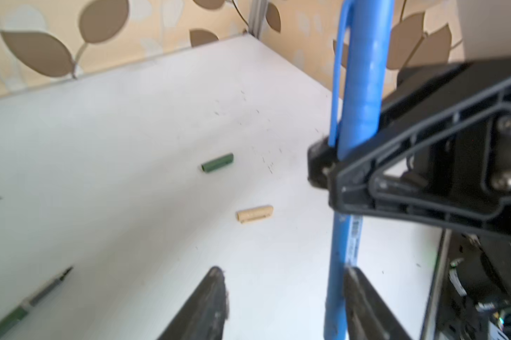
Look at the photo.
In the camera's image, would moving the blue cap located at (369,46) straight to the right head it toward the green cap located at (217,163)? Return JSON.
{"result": "no"}

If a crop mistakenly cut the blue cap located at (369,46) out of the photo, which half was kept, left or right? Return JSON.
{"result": "left"}

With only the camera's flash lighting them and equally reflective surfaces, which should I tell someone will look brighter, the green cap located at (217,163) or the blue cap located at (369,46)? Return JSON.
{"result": "the blue cap"}

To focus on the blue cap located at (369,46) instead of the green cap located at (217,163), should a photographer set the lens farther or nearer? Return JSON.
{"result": "nearer"}

